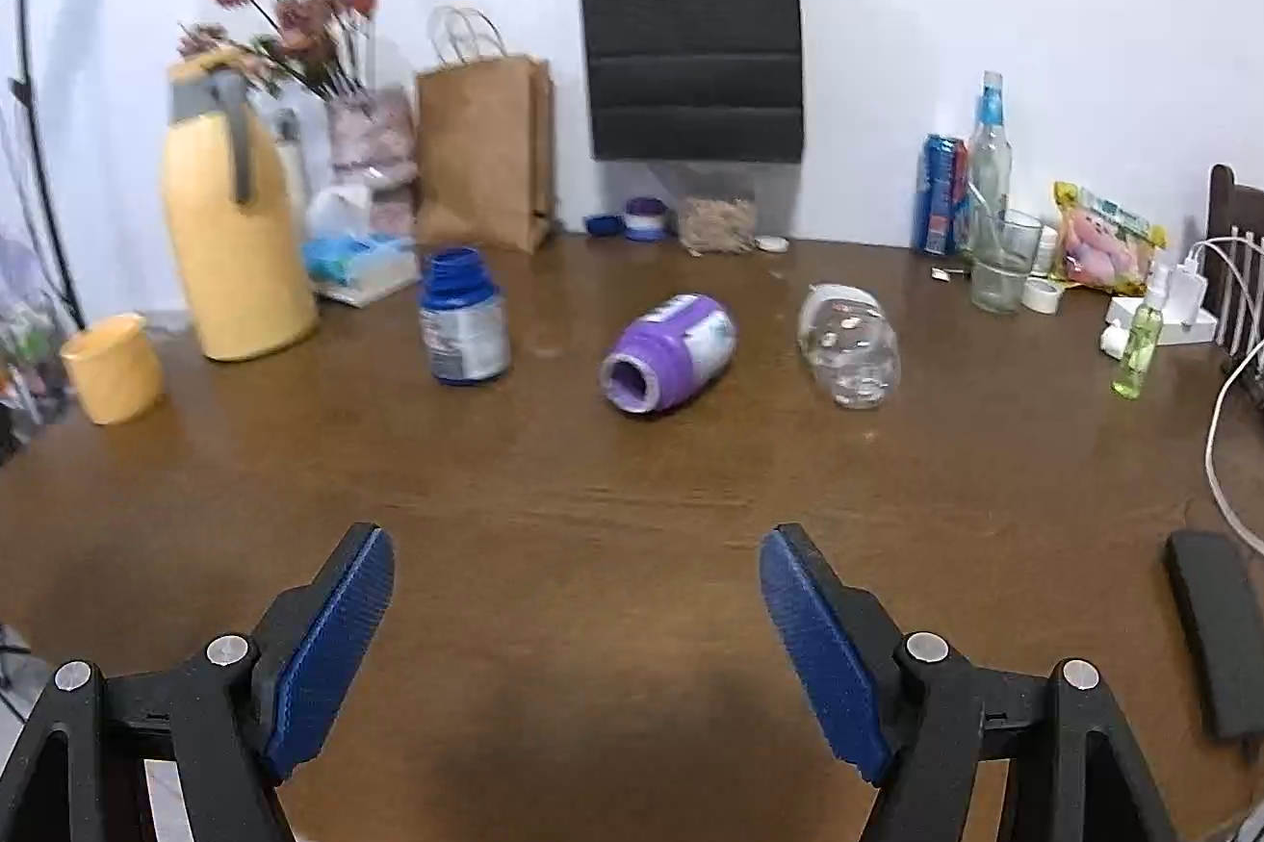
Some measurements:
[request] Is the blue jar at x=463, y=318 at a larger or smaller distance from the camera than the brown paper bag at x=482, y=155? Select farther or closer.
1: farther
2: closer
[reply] 2
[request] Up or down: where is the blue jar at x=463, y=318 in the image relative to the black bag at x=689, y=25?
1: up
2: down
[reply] 2
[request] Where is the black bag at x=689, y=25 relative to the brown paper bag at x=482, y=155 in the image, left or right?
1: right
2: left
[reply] 1
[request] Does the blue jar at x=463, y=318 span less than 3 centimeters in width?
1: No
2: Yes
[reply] 1
